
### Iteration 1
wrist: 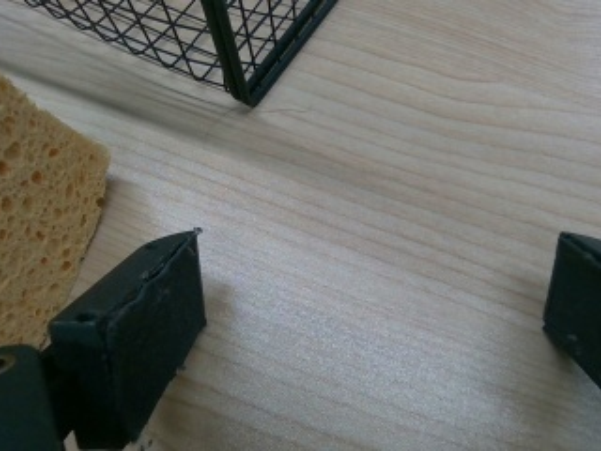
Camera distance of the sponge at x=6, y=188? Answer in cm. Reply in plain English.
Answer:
It's about 8.9 cm away.
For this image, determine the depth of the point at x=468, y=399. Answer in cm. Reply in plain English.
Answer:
Roughly 8.8 cm from the viewpoint.
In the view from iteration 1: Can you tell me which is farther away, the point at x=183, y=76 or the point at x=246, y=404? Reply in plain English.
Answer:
The point at x=183, y=76 is the more distant one.

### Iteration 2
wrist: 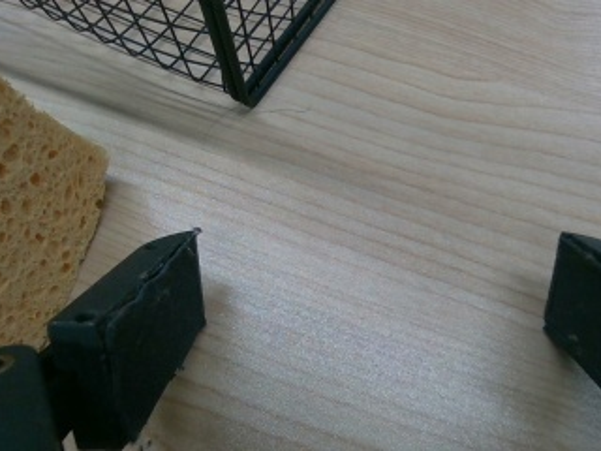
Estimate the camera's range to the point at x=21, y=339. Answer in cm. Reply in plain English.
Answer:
The point at x=21, y=339 sits about 9.7 cm away.
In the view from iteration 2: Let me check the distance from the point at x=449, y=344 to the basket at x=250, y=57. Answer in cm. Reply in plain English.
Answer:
approx 11.0 cm
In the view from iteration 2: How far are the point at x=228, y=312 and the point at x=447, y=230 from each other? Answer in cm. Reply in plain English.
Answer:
About 6.1 cm apart.
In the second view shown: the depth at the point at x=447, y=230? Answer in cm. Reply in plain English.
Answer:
Roughly 10.7 cm from the viewpoint.
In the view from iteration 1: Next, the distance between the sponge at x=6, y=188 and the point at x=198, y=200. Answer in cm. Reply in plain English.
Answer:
That's roughly 4.4 cm.
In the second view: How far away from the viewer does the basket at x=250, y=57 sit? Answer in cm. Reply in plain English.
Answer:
I'd say 14.0 cm.
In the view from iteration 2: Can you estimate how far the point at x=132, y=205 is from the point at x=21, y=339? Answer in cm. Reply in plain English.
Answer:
Roughly 4.2 cm.
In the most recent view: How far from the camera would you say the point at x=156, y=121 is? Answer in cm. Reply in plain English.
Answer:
The camera is 13.5 cm from the point at x=156, y=121.
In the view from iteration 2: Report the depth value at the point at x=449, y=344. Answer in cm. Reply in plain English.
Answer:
Somewhere near 9.4 cm.
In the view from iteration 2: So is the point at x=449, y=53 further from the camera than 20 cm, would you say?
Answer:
no
